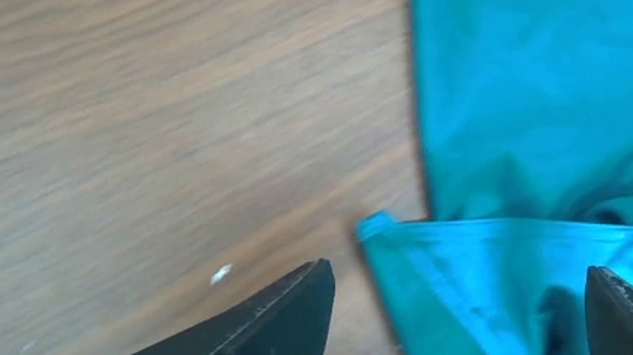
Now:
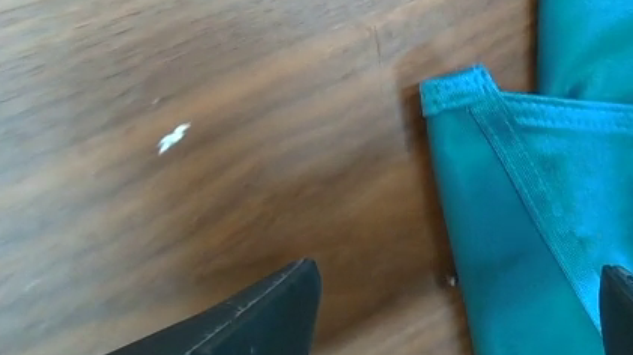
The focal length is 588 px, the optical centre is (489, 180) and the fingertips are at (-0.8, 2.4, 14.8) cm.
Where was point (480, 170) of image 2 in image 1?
[400, 273]
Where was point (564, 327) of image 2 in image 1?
out of view
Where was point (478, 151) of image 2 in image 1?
[396, 261]
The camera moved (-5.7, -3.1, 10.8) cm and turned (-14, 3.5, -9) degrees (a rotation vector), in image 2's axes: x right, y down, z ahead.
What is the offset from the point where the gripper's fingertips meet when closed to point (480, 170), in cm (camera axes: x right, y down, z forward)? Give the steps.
In image 1: (400, 273)
Lens distortion: small
Without the rotation = (400, 273) rotated by (14, -3.5, 9) degrees = (361, 111)
Parallax in x = 361 − 480 = -119 px
Pixels from centre = 361 − 489 = -128 px
Depth = (focal length × move right − pixels from centre × move ahead) / parallax = (588 × (-5.7) − (-128) × 10.8) / (-119) = (-3351.6 − (-1382.4)) / (-119) = -1969.2 / (-119) = 16.5 cm
Right of the camera = (x − centre x) × depth / focal length = (480 − 489) × 16.5 / 588 = -0.3 cm
Down from the camera = (y − centre y) × depth / focal length = (170 − 180) × 16.5 / 588 = -0.3 cm
From the fingertips = (right, down, depth) − fingertips = (-0.3, -0.3, 16.5) − (-0.8, 2.4, 14.8) = (0.5, -2.7, 1.7) cm
Would the fingertips close on that exact spot? no
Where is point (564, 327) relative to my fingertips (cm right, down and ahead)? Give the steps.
In image 1: out of view, so can't triangulate
Depth ≈ 18.5 cm
Right of the camera = (x − centre x) × depth / focal length = (564 − 489) × 18.5 / 588 = 2.4 cm
Down from the camera = (y − centre y) × depth / focal length = (327 − 180) × 18.5 / 588 = 4.6 cm
From the fingertips = (right, down, depth) − fingertips = (2.4, 4.6, 18.5) − (-0.8, 2.4, 14.8) = (3.2, 2.2, 3.7) cm
Would the fingertips close on that exact spot? no
